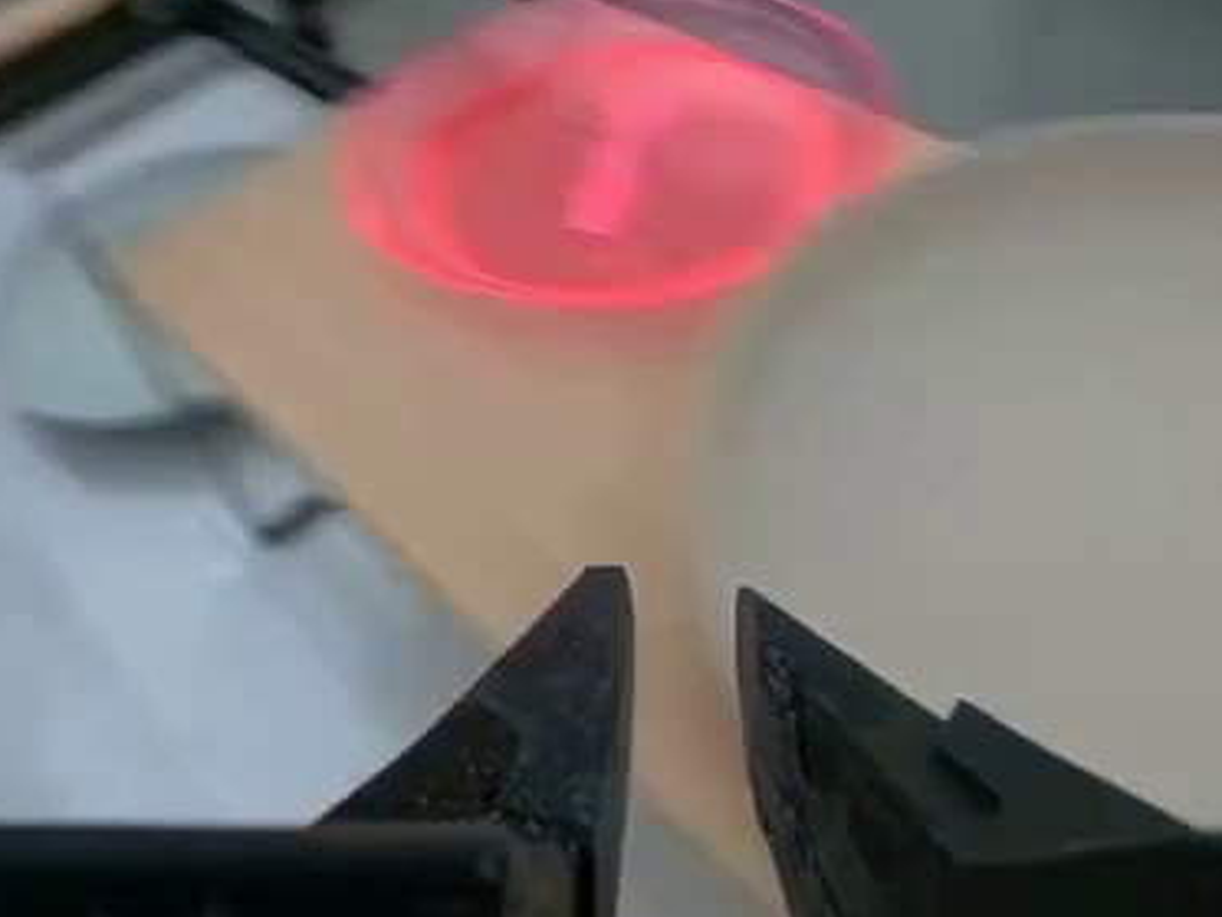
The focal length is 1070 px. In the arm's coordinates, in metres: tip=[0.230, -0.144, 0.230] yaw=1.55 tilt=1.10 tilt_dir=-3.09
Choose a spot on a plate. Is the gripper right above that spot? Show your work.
Plate: pixel (1161, 455)
Going straight down, the gripper lands at: (718, 914)
Error right in the picture ≈ 0.102 m
Error up in the picture ≈ 0.087 m
Picture right, in the arm's axes = (cos(yaw), sin(yaw)) = (cos(1.55), sin(1.55)) = (0.021, 1.000)
Picture up, in the arm's axes = (-sin(yaw), cos(yaw)) = (-1.000, 0.021)
Move = error right · picture right + error up · picture up = 0.102 · (0.021, 1.000) + 0.087 · (-1.000, 0.021) = (-0.085, 0.104) m
Target = tip + move = (0.230, -0.144) + (-0.085, 0.104) = (0.145, -0.040) m
Distance to move = √((-0.085)² + 0.104²) = 0.134 m
Lined up (within 0.02 m)? 0.134 ≥ 0.02, so no
